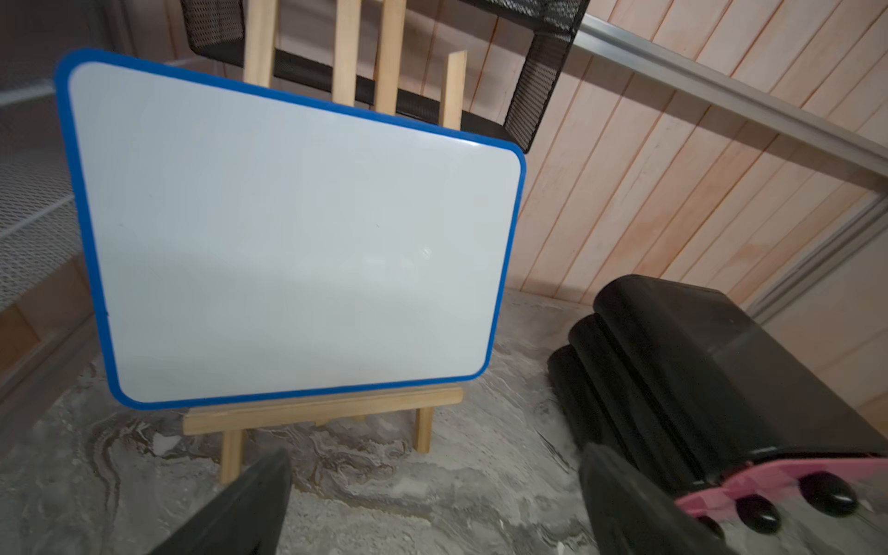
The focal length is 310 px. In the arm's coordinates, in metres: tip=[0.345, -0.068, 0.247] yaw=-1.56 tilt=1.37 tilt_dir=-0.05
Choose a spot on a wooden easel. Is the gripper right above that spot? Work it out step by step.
Wooden easel: at (321, 413)
Going straight down, the gripper lands: below the picture
Error right in the picture: about -0.052 m
Error up in the picture: about 0.089 m
Picture right, in the arm's axes = (cos(yaw), sin(yaw)) = (cos(-1.56), sin(-1.56)) = (0.011, -1.000)
Picture up, in the arm's axes = (-sin(yaw), cos(yaw)) = (1.000, 0.011)
Move = error right * picture right + error up * picture up = -0.052 * (0.011, -1.000) + 0.089 * (1.000, 0.011) = (0.088, 0.053) m
Target = tip + move = (0.345, -0.068) + (0.088, 0.053) = (0.433, -0.015) m
Length of the move = sqrt(0.088^2 + 0.053^2) = 0.103 m
Lined up (within 0.02 m)? 0.103 >= 0.02, so no
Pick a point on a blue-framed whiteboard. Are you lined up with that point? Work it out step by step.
Blue-framed whiteboard: at (288, 231)
Going straight down, the gripper lands: below the picture
Error right in the picture: about -0.091 m
Error up in the picture: about 0.130 m
Picture right, in the arm's axes = (cos(yaw), sin(yaw)) = (cos(-1.56), sin(-1.56)) = (0.011, -1.000)
Picture up, in the arm's axes = (-sin(yaw), cos(yaw)) = (1.000, 0.011)
Move = error right * picture right + error up * picture up = -0.091 * (0.011, -1.000) + 0.130 * (1.000, 0.011) = (0.129, 0.092) m
Target = tip + move = (0.345, -0.068) + (0.129, 0.092) = (0.474, 0.024) m
Length of the move = sqrt(0.129^2 + 0.092^2) = 0.158 m
Lined up (within 0.02 m)? 0.158 >= 0.02, so no
